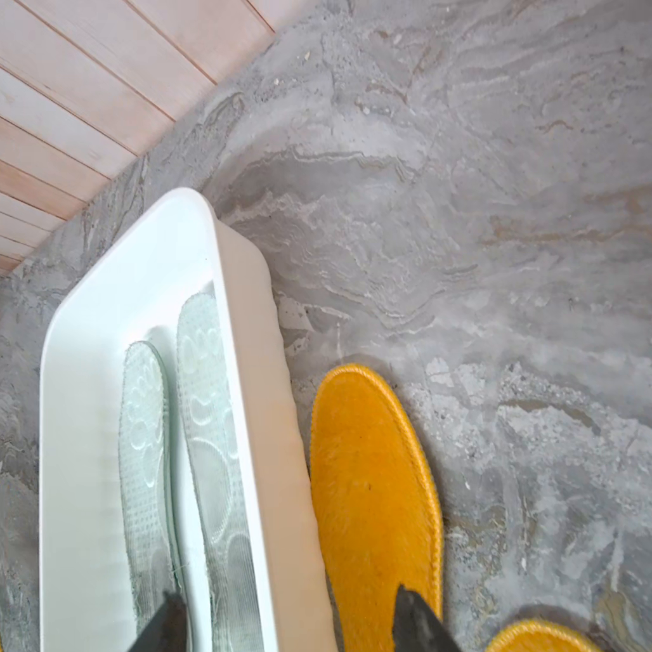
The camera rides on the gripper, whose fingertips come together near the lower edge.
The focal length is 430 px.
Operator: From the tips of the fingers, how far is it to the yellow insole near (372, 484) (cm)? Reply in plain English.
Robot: The distance from the fingertips to the yellow insole near (372, 484) is 14.3 centimeters.
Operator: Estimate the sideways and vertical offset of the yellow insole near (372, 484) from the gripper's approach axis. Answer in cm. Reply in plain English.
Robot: The in-plane displacement from the gripper axis to the yellow insole near (372, 484) amounts to 4.1 centimeters to the right and 6.5 centimeters down.
